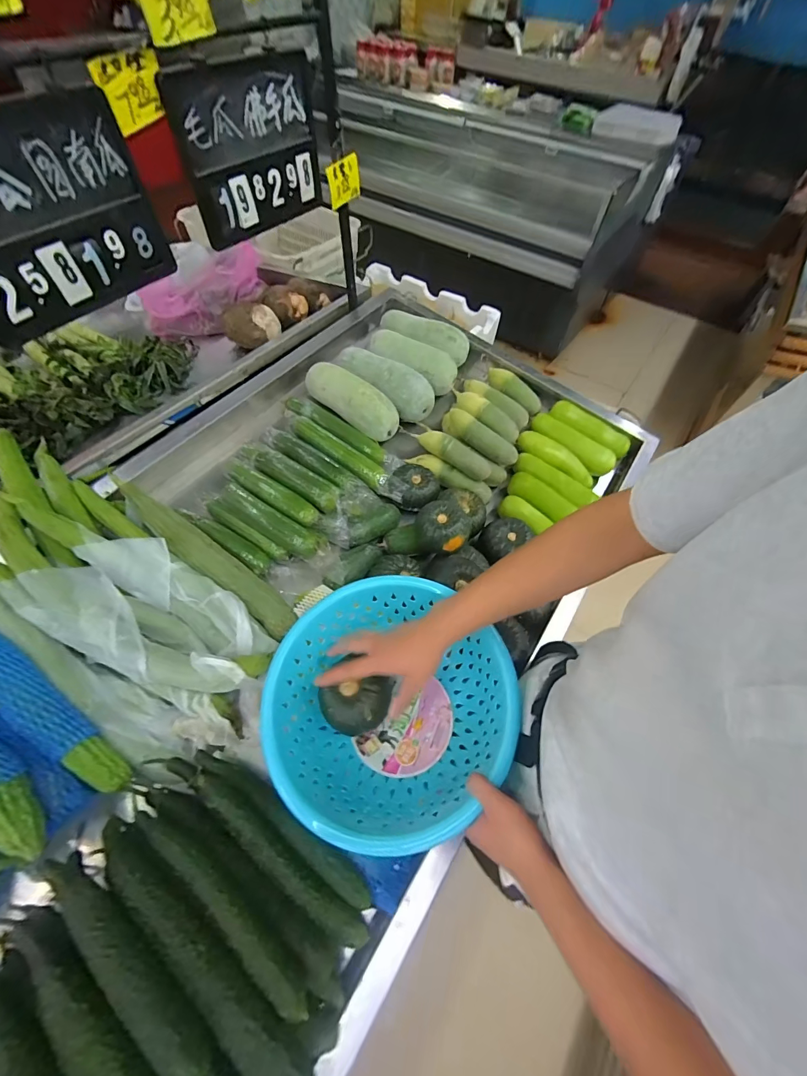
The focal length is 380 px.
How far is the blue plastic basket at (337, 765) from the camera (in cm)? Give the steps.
Edges: (389, 576), (389, 858)
Real size ≈ 38.7 cm
Size in pixels = 858 − 576 = 282 px
Distance from the camera = focal length × real size ÷ size in pixels = 380 × 38.7 ÷ 282 = 52.1 cm
